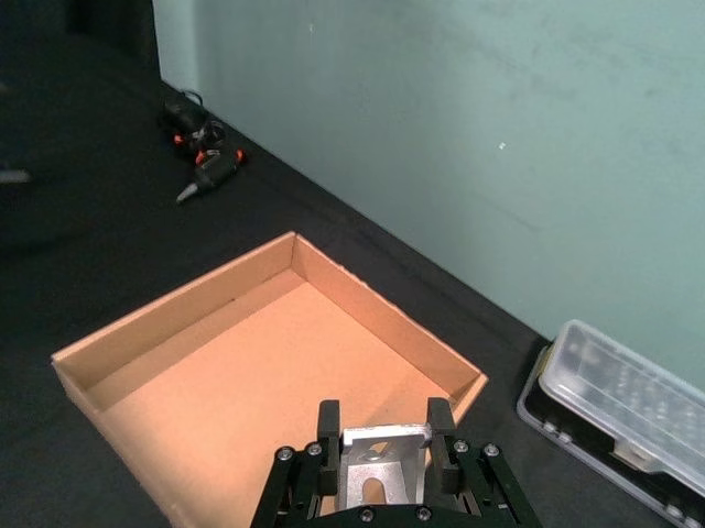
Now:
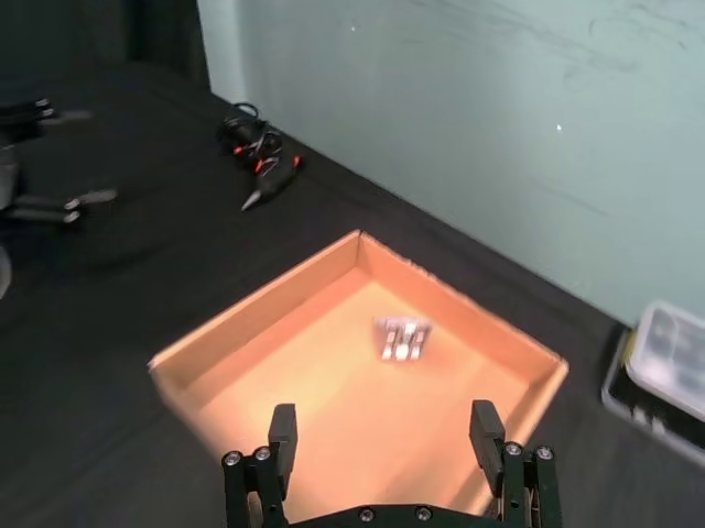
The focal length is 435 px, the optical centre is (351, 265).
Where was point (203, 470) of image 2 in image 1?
[103, 475]
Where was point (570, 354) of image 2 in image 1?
[491, 366]
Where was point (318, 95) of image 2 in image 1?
[272, 91]
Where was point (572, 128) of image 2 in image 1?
[513, 147]
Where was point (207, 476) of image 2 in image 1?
[107, 482]
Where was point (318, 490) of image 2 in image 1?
[228, 496]
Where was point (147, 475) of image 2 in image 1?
[37, 481]
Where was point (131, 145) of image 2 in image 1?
[60, 123]
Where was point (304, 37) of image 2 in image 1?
[261, 31]
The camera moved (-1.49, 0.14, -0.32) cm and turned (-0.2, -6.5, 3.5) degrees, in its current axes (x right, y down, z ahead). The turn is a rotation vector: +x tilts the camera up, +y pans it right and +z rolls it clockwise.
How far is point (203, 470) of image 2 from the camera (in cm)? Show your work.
Match in image 1: (103, 475)
Lens distortion: small
Corrected for the turn = (103, 475) rotated by (0.2, 6.5, -3.5) degrees = (177, 474)
Parallax in x = 177 - 203 = -26 px
Pixels from centre = 177 - 351 = -174 px
Depth = (focal length · move right - pixels from centre · move ahead) / parallax = (435 · (-1.49) - (-174) · (-0.32)) / (-26) = (-648.15 - 55.68) / (-26) = -703.83 / (-26) = 27.1 cm
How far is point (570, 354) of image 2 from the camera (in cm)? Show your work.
Match in image 1: (491, 366)
Lens distortion: small
Corrected for the turn = (491, 366) rotated by (0.2, 6.5, -3.5) degrees = (554, 358)
Parallax in x = 554 - 570 = -16 px
Pixels from centre = 554 - 351 = 203 px
Depth = (focal length · move right - pixels from centre · move ahead) / parallax = (435 · (-1.49) - 203 · (-0.32)) / (-16) = (-648.15 - (-64.96)) / (-16) = -583.19 / (-16) = 36.4 cm
